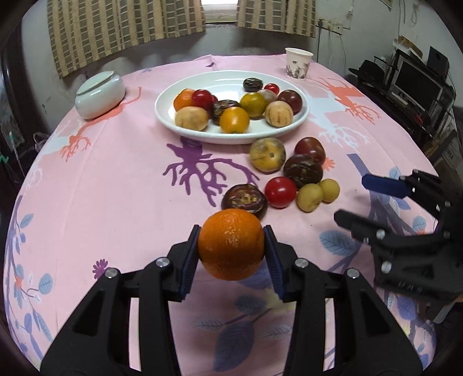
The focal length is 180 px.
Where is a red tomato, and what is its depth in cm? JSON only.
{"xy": [280, 188], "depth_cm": 16.4}
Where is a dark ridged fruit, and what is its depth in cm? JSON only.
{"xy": [244, 200], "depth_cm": 15.8}
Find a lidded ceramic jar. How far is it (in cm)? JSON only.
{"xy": [100, 95], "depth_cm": 27.6}
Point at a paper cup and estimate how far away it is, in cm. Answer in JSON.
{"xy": [298, 63], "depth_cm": 33.9}
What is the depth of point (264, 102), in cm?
23.9
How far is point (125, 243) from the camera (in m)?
0.151
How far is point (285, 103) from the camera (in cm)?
22.6
